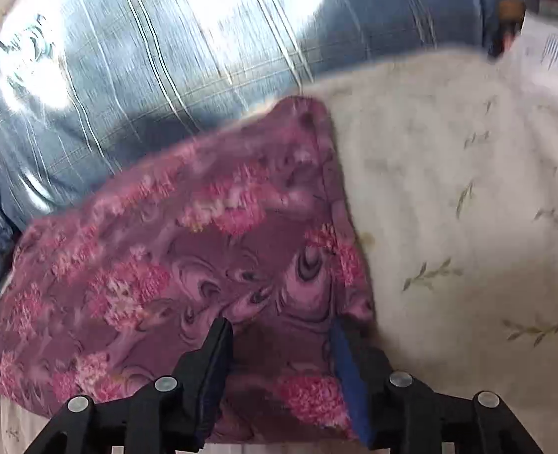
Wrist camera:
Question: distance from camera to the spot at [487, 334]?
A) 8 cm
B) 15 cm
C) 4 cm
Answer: A

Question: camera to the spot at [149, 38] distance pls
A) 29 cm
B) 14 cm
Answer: A

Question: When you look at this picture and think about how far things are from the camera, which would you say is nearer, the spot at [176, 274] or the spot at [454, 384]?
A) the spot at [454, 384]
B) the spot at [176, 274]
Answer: A

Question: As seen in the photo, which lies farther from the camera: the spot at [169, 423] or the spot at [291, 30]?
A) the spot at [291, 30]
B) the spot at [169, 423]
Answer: A

